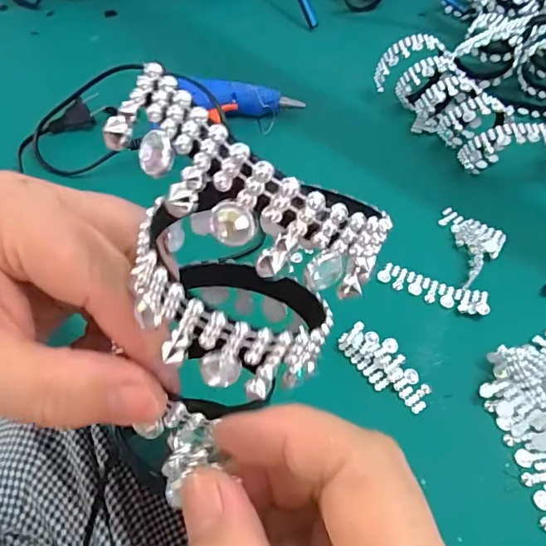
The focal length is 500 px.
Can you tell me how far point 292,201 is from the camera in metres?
0.099

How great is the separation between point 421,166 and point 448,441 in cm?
24.3

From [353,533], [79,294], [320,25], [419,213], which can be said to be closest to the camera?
[353,533]

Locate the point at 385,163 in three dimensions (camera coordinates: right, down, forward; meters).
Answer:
(0.099, -0.097, 0.440)

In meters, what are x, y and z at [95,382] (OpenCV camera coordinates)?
(-0.046, 0.029, 0.130)

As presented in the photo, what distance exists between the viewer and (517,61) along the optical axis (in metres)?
0.484

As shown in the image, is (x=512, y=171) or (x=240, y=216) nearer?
(x=240, y=216)

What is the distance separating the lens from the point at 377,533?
9.8 cm

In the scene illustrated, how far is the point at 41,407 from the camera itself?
0.129 m

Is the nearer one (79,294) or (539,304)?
(79,294)

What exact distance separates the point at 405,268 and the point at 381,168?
0.341 feet

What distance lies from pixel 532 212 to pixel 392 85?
0.585 feet

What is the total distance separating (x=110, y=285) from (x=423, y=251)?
29.9 centimetres

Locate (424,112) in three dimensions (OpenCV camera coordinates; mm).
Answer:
(137, -145, 452)

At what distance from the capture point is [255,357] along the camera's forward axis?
12.1 centimetres

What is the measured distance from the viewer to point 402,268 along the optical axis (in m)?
0.376

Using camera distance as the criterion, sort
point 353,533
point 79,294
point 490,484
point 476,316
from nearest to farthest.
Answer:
point 353,533, point 79,294, point 490,484, point 476,316

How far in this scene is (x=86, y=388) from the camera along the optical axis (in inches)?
5.10

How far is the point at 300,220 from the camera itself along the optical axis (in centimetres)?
10.1

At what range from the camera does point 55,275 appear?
130 mm

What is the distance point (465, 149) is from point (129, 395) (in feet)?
1.222

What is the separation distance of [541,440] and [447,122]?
0.859 feet

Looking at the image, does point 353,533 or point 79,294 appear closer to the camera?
point 353,533
